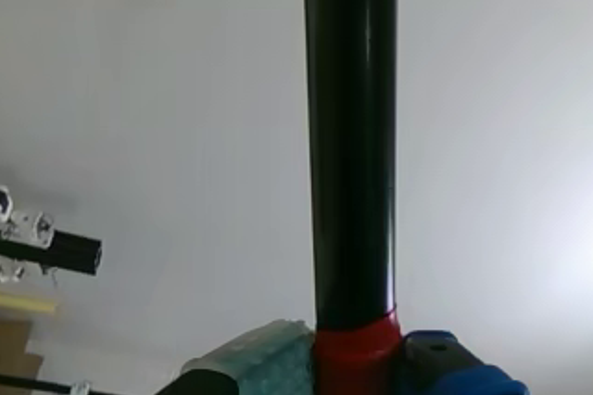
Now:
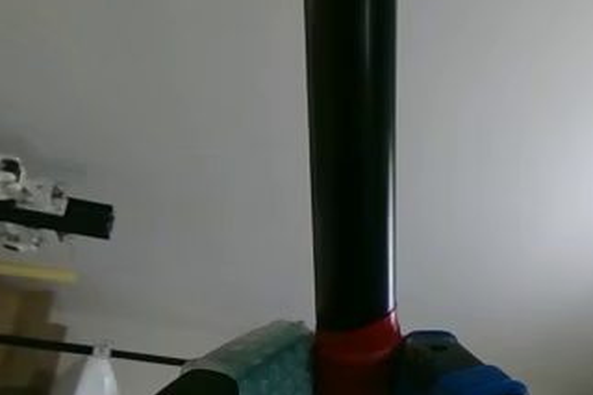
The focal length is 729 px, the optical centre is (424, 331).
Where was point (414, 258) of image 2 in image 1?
[406, 308]
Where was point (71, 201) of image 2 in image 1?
[58, 234]
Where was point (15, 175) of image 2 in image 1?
[2, 205]
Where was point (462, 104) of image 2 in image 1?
[466, 159]
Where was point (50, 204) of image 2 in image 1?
[36, 237]
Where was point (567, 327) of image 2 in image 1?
[557, 383]
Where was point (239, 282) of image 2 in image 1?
[226, 323]
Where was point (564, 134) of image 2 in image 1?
[567, 194]
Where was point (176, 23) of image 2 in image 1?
[180, 63]
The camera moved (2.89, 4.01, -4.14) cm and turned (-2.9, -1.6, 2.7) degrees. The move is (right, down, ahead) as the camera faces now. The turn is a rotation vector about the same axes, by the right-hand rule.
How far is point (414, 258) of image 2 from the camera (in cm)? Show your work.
Same point in image 1: (406, 308)
Lens distortion: small
With the camera's turn undone = (406, 308) rotated by (2.9, 1.6, -2.7) degrees = (424, 271)
Parallax in y = 271 - 258 = 13 px
Pixels from centre = 271 - 331 = -60 px
Depth = (focal length × move down - pixels from centre × move ahead) / parallax = (729 × 4.01 - (-60) × (-4.14)) / 13 = (2923.29 - 248.4) / 13 = 2674.89 / 13 = 205.8 cm
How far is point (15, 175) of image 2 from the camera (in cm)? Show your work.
Same point in image 1: (2, 205)
Lens distortion: too large to triangulate
Depth by eye ≈ 152.7 cm
